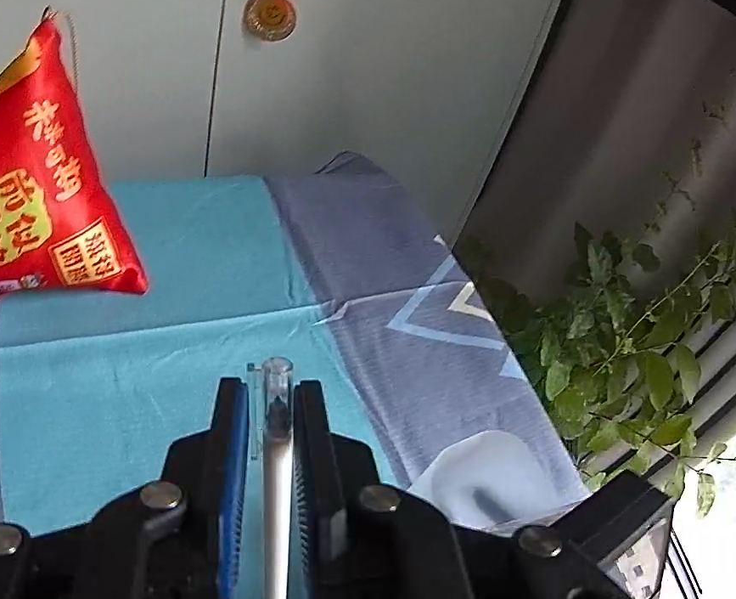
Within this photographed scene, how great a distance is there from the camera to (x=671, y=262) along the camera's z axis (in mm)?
645

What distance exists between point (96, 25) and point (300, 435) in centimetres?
57.3

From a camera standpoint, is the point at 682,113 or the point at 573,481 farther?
the point at 682,113

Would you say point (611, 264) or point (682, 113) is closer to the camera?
point (611, 264)

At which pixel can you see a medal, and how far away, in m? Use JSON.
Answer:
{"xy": [272, 15], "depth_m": 0.547}

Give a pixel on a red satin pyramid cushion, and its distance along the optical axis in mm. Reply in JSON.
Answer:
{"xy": [11, 194], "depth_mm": 258}

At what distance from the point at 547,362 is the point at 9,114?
1.935 feet

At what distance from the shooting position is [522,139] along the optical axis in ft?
3.04

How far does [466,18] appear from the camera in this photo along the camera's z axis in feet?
2.22

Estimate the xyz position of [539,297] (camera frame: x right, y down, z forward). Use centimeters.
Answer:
(32.9, 0.0, 96.0)

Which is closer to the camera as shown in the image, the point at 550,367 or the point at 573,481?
the point at 573,481

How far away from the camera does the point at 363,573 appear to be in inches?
2.85

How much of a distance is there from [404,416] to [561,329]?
33.4 centimetres

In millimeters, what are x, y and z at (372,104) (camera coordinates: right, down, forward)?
(12, -287, 734)

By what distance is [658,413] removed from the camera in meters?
0.67

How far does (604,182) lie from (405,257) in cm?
49.9

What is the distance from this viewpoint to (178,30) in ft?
1.72

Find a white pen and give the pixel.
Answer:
(276, 524)

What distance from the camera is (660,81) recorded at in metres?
0.65

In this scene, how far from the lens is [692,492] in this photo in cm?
61.8
